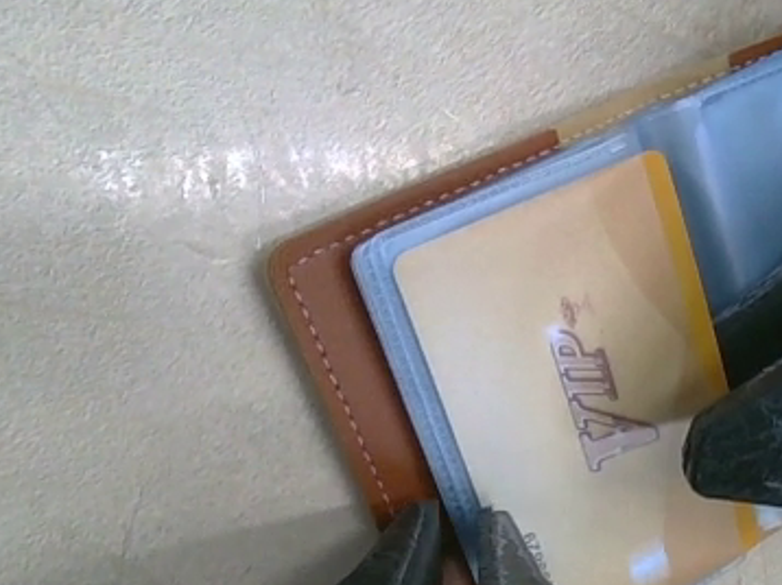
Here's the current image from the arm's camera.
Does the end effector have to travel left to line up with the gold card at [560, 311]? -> no
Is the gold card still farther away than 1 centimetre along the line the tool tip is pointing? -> yes
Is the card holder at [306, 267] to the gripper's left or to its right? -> left
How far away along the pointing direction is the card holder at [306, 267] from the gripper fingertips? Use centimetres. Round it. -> 2 centimetres
